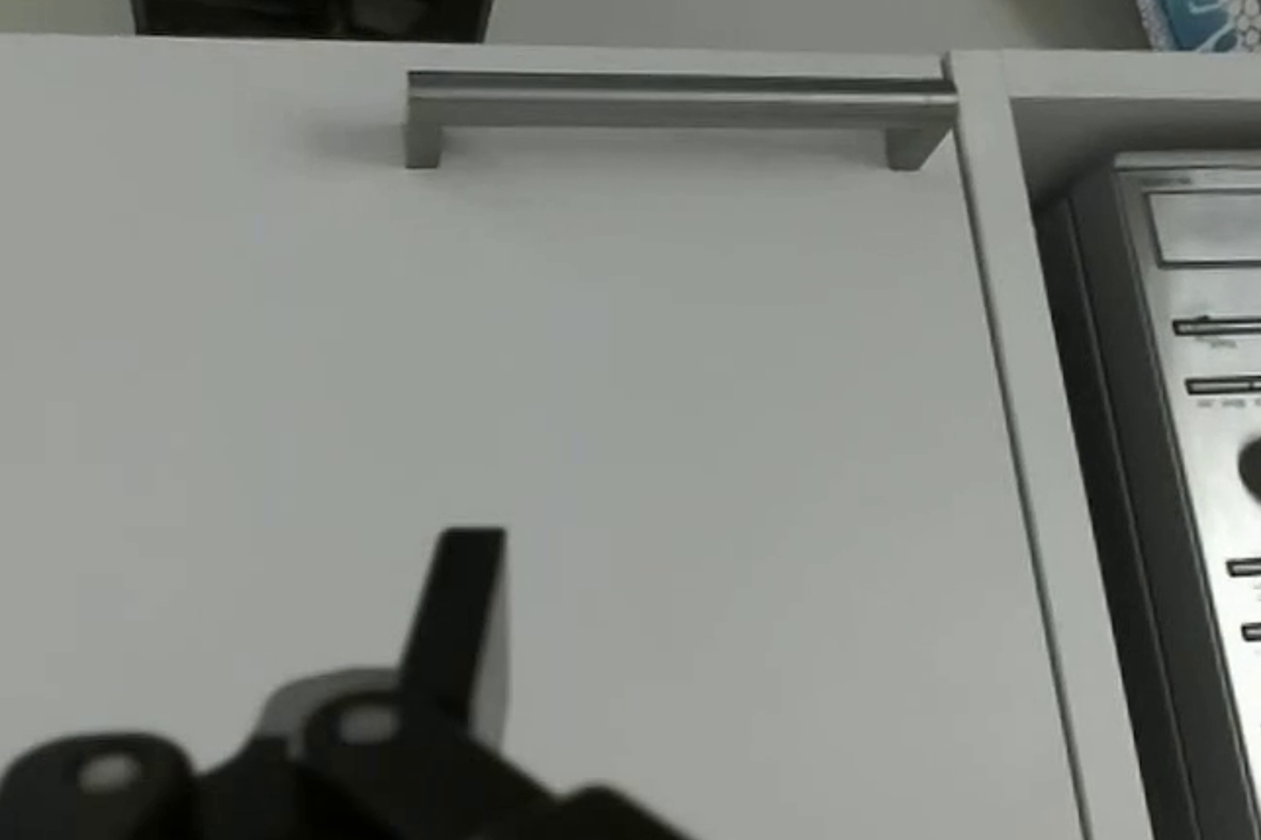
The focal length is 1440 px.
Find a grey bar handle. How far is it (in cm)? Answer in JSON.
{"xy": [457, 96], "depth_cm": 44.0}
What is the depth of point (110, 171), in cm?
44.2
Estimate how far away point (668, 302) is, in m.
0.465
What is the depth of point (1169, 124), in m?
0.521
